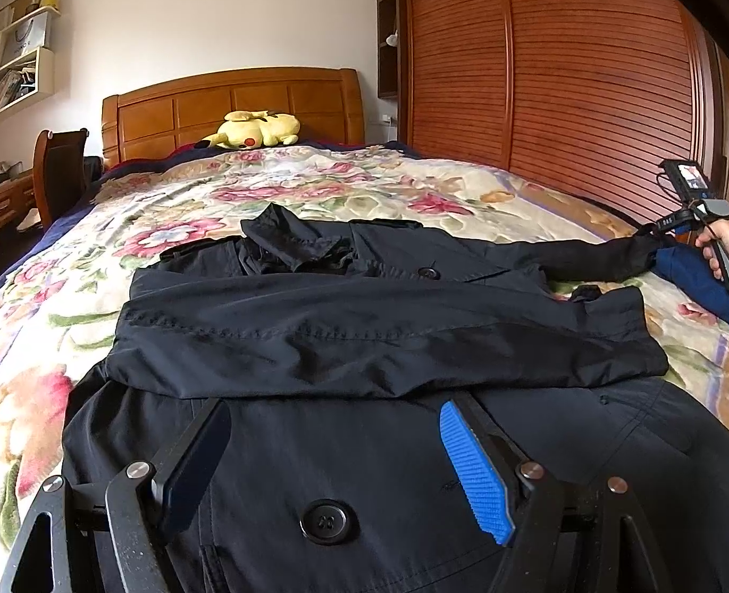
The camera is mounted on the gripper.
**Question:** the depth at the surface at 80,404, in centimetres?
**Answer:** 15.8

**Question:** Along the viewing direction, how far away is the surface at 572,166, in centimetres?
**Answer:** 77.9

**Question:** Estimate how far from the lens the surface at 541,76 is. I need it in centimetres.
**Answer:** 75.8

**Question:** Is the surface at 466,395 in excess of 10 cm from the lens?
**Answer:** Yep.

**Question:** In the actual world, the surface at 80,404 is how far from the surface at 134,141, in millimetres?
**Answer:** 1646

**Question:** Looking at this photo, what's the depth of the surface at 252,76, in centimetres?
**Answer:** 136.9

